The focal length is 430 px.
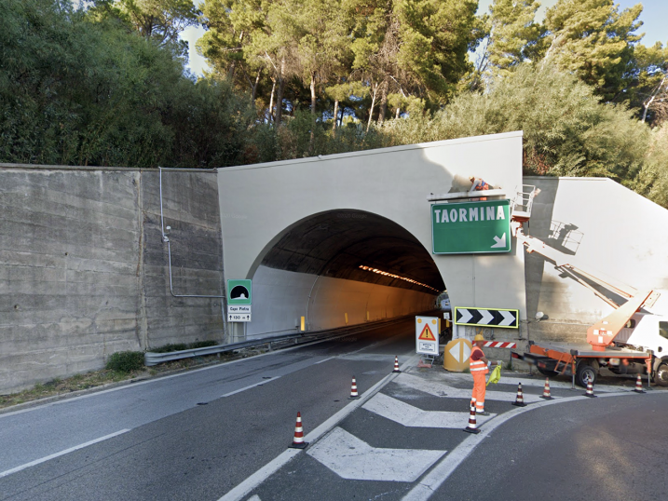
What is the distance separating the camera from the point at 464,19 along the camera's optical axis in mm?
25354

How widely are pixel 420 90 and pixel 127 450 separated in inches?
1054

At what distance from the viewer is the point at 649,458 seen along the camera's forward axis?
620 cm

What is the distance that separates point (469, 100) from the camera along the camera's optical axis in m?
24.4

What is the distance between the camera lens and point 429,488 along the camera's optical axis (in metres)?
5.14

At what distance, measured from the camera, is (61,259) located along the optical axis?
11.7 metres

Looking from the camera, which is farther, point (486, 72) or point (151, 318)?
point (486, 72)

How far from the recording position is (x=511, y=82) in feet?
80.0

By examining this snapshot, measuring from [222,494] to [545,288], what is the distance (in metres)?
13.9

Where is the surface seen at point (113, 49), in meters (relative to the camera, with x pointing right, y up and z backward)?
(-7.97, 7.25, -15.56)

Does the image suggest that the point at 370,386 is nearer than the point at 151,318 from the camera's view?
Yes

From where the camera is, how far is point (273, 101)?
33901mm

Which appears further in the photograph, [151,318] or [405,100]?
[405,100]

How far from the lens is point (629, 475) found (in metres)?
5.56

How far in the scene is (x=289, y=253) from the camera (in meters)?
20.0

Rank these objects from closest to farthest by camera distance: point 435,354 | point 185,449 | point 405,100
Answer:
point 185,449, point 435,354, point 405,100

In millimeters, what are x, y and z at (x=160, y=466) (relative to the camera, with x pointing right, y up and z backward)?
(-2348, -2924, -5841)

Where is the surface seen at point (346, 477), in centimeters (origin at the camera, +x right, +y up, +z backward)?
(15, -288, -548)

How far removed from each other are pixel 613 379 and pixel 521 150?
7.96 m

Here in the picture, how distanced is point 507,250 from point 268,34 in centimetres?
2426

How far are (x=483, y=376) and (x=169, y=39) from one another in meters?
29.4

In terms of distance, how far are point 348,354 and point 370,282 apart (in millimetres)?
15336

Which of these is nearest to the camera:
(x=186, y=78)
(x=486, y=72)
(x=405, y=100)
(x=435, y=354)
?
(x=435, y=354)
